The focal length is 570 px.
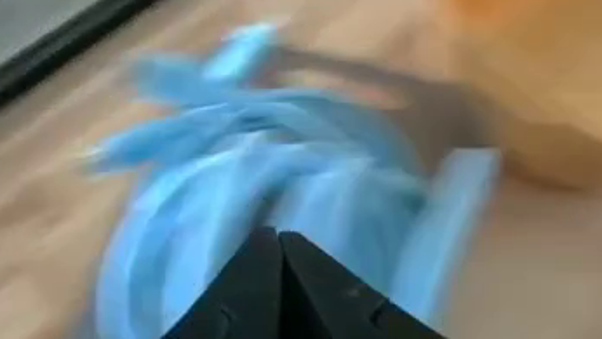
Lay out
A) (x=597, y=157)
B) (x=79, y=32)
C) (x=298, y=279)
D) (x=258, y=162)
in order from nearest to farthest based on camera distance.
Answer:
(x=298, y=279) < (x=258, y=162) < (x=597, y=157) < (x=79, y=32)

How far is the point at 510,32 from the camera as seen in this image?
14.47 inches

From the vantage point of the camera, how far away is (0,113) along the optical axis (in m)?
0.353

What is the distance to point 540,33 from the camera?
36.7cm

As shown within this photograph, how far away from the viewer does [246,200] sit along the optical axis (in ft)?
0.761

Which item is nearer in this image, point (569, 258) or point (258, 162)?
point (258, 162)

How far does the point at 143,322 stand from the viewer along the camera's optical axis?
0.221 metres

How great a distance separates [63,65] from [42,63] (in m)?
0.015

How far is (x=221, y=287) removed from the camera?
0.080 m

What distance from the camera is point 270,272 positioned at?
0.281ft

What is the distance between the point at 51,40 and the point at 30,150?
3.03 inches

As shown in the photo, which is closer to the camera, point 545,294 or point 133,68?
point 545,294

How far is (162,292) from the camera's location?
22.2cm

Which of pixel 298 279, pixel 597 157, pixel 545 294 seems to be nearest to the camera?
pixel 298 279

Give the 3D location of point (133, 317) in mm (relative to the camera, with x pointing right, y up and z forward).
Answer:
(-68, -60, 222)

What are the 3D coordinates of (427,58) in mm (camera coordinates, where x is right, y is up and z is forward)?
(77, 70, 363)

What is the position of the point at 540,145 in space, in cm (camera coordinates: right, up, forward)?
(11.6, 1.2, 29.4)

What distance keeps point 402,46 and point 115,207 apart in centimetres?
20.5

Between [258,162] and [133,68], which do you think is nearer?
[258,162]

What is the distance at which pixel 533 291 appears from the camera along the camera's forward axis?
30.5cm

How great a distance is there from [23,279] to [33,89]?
13.1 centimetres

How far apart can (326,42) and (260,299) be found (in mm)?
310

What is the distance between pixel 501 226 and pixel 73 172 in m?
0.249
